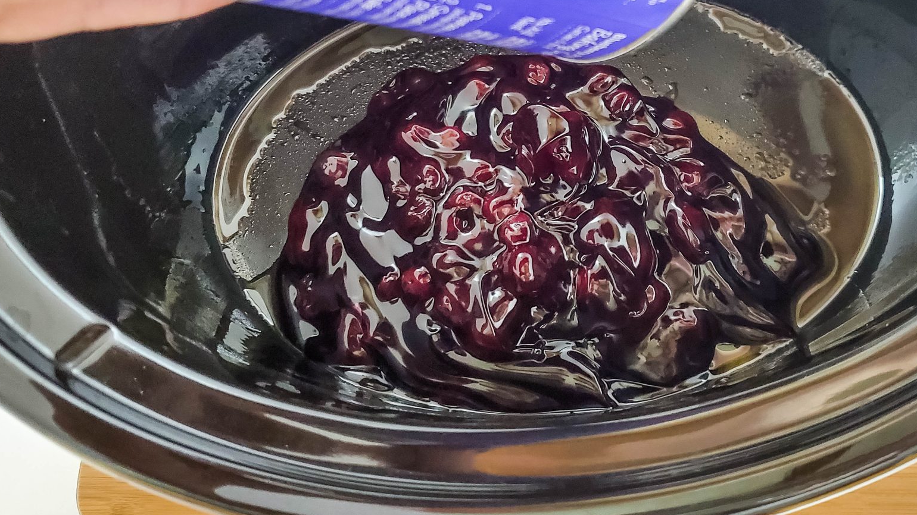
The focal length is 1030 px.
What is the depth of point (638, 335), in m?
0.260
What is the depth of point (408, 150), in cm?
29.9
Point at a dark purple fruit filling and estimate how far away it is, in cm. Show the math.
Location: (535, 243)
Edges: (289, 232), (820, 257)
Apparent size = √((820 - 289)² + (257 - 232)²) = 532 px
Actual size ≈ 14.5 cm
Distance from the camera = focal length · actual size / apparent size = 1030 · 14.5 / 532 = 28.1 cm
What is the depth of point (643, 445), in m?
0.188
